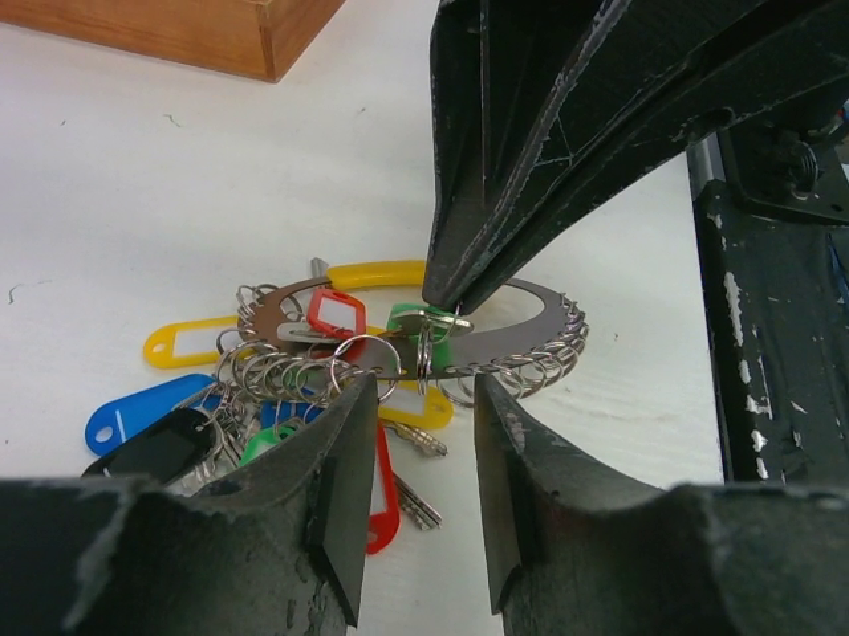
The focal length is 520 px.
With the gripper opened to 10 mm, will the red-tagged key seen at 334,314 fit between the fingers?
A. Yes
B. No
B.
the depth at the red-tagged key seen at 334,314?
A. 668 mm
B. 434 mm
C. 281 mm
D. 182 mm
D.
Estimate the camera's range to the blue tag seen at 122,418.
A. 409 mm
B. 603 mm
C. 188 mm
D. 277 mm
C.
